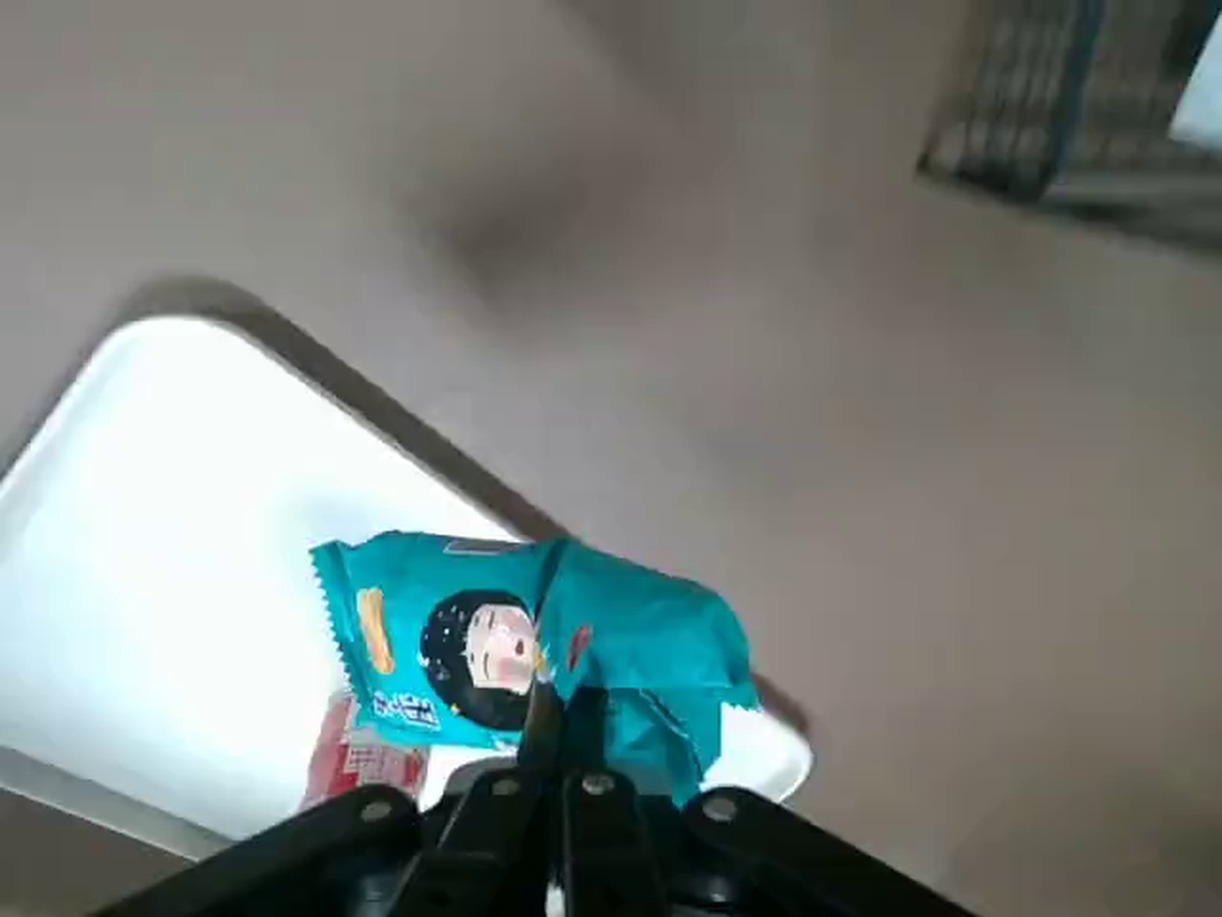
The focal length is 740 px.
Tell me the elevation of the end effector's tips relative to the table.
5.6 inches
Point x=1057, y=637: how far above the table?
0.0 inches
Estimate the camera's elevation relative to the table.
9.8 inches
